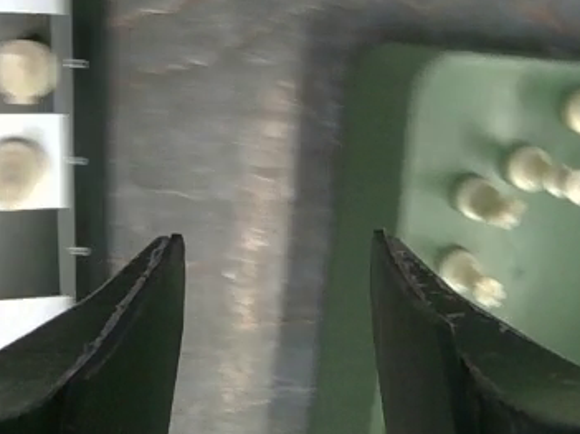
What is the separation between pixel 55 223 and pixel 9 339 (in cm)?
4.4

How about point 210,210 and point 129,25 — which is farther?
point 210,210

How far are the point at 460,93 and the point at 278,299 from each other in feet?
0.364

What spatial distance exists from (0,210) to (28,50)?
0.175 ft

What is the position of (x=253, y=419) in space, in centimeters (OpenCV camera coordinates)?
(-1.5, 8.4, 30.5)

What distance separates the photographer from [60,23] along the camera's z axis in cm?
21.8

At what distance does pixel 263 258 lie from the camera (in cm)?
28.4

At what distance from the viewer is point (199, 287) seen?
0.279 m

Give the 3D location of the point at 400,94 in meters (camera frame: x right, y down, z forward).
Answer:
(0.035, -0.039, 0.226)

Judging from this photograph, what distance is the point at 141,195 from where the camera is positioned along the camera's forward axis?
0.854 ft

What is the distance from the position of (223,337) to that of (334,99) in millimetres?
104

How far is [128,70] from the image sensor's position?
0.245 m

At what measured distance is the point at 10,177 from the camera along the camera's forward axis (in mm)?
228

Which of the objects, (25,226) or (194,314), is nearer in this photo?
(25,226)

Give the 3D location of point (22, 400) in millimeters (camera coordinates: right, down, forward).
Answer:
(-25, 17, 68)

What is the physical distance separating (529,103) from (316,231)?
0.105 metres

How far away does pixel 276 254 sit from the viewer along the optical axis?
0.935 feet

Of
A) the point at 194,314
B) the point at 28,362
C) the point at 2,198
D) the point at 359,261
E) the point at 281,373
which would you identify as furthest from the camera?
the point at 281,373

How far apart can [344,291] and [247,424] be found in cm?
7.6

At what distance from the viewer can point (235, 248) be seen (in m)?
0.279

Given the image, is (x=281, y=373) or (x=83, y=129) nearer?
(x=83, y=129)

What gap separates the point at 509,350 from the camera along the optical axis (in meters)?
0.088

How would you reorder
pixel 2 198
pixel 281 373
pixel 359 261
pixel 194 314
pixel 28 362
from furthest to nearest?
pixel 281 373 > pixel 194 314 > pixel 359 261 > pixel 2 198 > pixel 28 362
